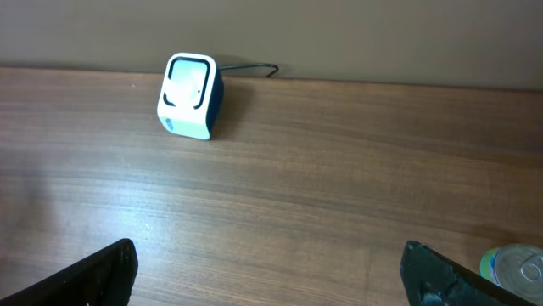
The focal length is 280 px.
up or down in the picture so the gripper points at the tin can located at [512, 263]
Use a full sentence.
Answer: In this camera frame, the fingers aim at the tin can located at [512, 263] once they move down.
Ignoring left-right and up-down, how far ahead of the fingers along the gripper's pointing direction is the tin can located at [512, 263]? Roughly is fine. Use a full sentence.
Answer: The fingertips would draw level with the tin can located at [512, 263] after a forward move of 7 in.
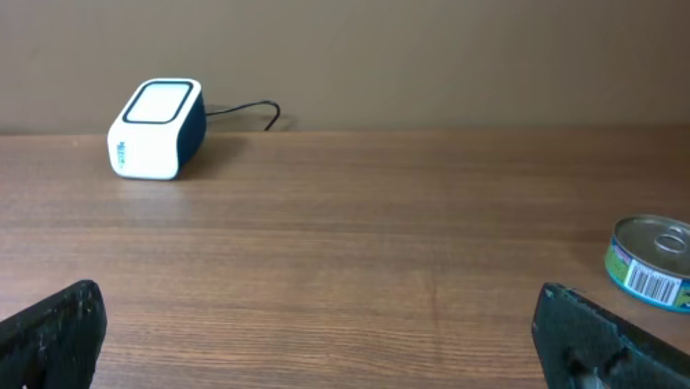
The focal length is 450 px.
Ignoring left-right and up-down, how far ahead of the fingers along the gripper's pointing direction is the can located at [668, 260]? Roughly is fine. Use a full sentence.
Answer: The fingertips would draw level with the can located at [668, 260] after a forward move of 8 in.
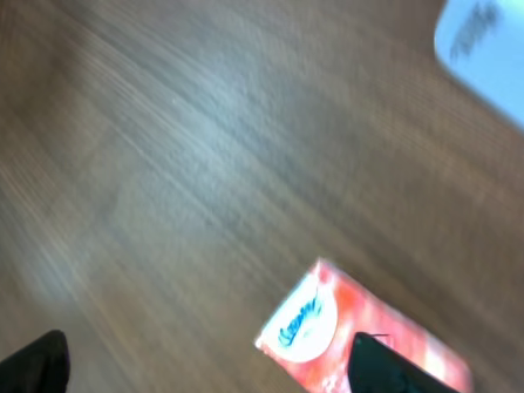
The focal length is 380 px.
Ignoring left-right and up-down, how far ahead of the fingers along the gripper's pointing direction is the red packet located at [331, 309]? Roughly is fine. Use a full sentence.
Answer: The fingertips would draw level with the red packet located at [331, 309] after a forward move of 3 in.
